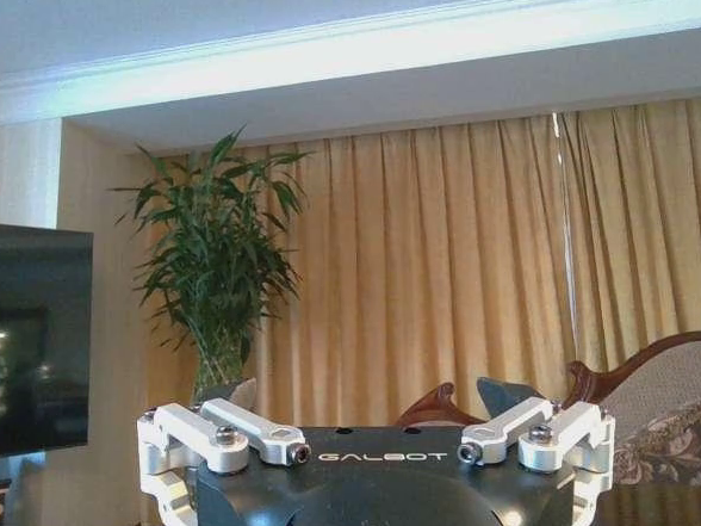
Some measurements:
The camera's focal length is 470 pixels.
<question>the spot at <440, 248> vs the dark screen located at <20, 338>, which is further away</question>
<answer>spot at <440, 248></answer>
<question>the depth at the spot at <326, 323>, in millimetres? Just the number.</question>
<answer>2736</answer>
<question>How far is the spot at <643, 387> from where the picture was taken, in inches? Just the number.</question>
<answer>75.2</answer>
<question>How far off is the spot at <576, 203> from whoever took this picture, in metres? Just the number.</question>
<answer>2.618</answer>
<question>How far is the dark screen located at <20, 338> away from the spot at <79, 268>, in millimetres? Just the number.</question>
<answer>367</answer>
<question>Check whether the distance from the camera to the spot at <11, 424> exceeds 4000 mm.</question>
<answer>No.</answer>
